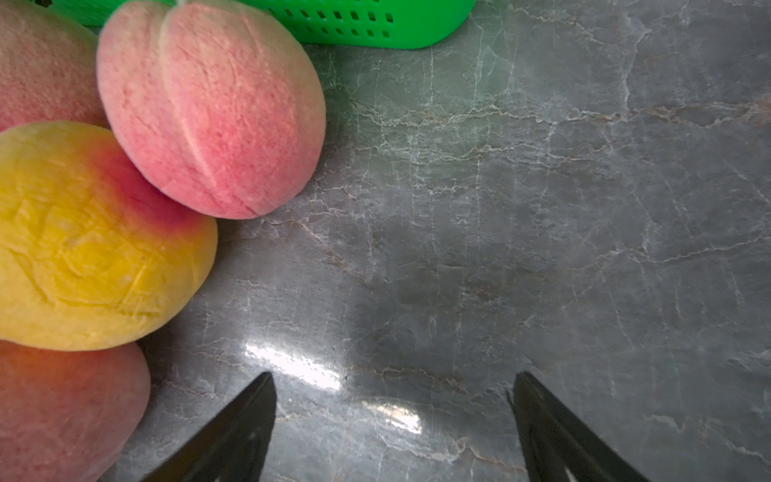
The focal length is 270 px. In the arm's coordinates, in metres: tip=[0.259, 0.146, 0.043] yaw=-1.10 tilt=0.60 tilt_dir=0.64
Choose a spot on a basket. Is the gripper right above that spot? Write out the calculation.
Basket: pixel (397, 24)
Where the gripper would land: (400, 358)
Offset right in the picture ~ 0.001 m
Offset up in the picture ~ 0.138 m
Picture right, in the arm's axes = (cos(yaw), sin(yaw)) = (cos(-1.10), sin(-1.10)) = (0.454, -0.891)
Picture up, in the arm's axes = (-sin(yaw), cos(yaw)) = (0.891, 0.454)
Move = offset right * picture right + offset up * picture up = 0.001 * (0.454, -0.891) + 0.138 * (0.891, 0.454) = (0.123, 0.062) m
New position = tip + move = (0.259, 0.146) + (0.123, 0.062) = (0.382, 0.208) m
Distance to move = sqrt(0.123**2 + 0.062**2) = 0.138 m
Lined up (within 0.02 m)? 0.138 >= 0.02, so no
